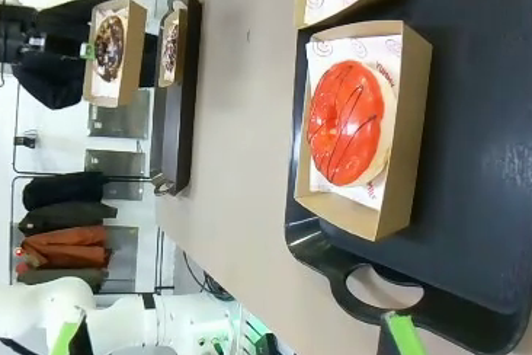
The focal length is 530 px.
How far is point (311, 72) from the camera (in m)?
0.433
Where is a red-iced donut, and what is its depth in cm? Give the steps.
Pixel: (353, 106)
Opposite edges: (343, 184), (358, 63)
Size in pixels = √((358 − 343)² + (184 − 63)²) = 122 px
Real size ≈ 8.9 cm
Depth = focal length × real size / size in pixels = 530 × 8.9 / 122 = 38.7 cm
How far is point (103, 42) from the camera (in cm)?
69.5
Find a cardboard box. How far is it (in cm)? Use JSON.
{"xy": [362, 221], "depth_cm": 36.2}
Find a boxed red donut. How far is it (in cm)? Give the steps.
Pixel: (369, 66)
Opposite edges: (353, 233), (371, 21)
Size in pixels = √((371 − 353)² + (233 − 21)²) = 213 px
Real size ≈ 15.3 cm
Depth = focal length × real size / size in pixels = 530 × 15.3 / 213 = 38.1 cm
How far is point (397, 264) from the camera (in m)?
0.364
